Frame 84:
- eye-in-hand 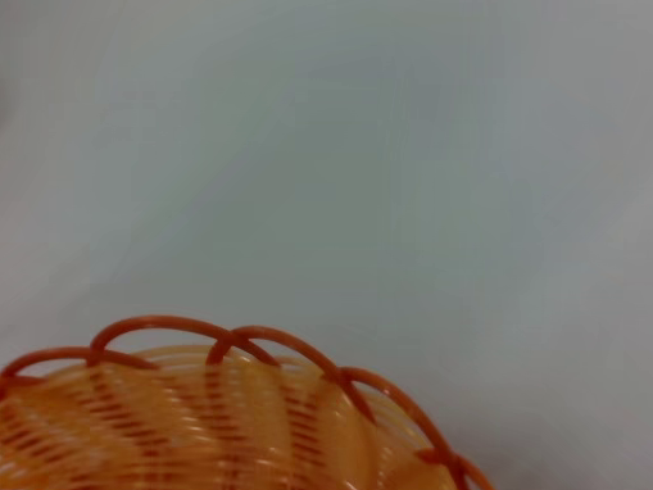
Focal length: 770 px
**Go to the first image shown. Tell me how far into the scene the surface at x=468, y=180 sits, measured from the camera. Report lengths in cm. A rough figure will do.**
about 27cm

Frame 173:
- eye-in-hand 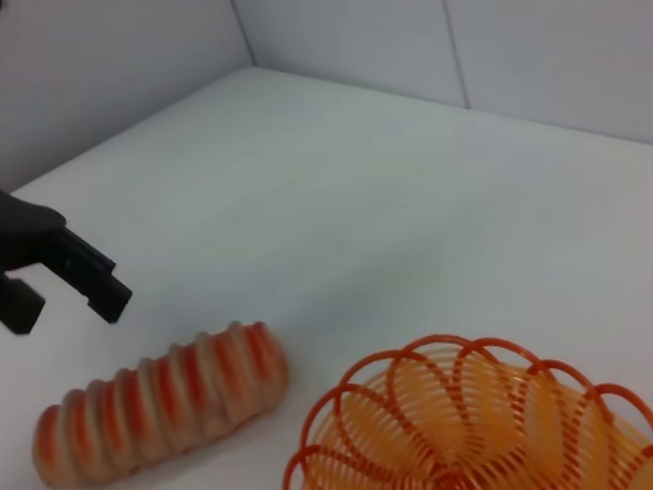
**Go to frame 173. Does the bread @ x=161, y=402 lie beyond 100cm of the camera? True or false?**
false

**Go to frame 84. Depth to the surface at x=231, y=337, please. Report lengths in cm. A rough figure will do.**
about 25cm

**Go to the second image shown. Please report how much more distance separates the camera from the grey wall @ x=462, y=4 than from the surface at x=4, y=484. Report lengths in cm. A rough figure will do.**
about 16cm

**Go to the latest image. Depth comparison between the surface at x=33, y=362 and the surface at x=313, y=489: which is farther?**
the surface at x=33, y=362

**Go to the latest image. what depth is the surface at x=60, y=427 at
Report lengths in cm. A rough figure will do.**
about 41cm

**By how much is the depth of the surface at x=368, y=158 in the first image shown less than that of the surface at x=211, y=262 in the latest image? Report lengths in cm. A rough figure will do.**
31cm

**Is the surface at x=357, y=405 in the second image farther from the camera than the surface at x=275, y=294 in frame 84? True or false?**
true

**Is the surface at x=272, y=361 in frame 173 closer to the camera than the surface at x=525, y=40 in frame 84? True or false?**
false

